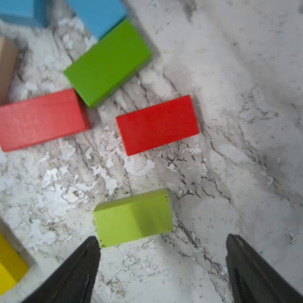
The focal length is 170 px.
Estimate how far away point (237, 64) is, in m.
0.149
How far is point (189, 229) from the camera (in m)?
0.157
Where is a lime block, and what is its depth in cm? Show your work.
Location: (133, 218)
Edge pixels: (96, 227), (171, 208)
Size in pixels = sqrt((171 - 96)^2 + (227 - 208)^2) = 77 px
Real size: about 6.1 cm
Depth = focal length * real size / size in pixels = 170 * 6.1 / 77 = 13.5 cm
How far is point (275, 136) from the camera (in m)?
0.158
